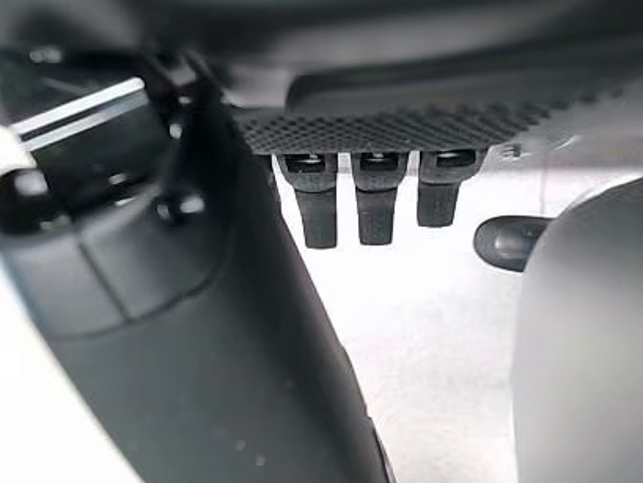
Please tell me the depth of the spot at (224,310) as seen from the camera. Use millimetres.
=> Close to 64 mm.
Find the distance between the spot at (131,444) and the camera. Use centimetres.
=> The camera is 6.9 cm from the spot at (131,444).
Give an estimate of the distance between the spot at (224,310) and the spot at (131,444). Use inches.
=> The distance is about 1.1 in.
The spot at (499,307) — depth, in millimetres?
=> The depth is 575 mm.
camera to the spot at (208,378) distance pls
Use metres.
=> Estimated at 0.067 m.
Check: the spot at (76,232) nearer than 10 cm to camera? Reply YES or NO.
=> YES
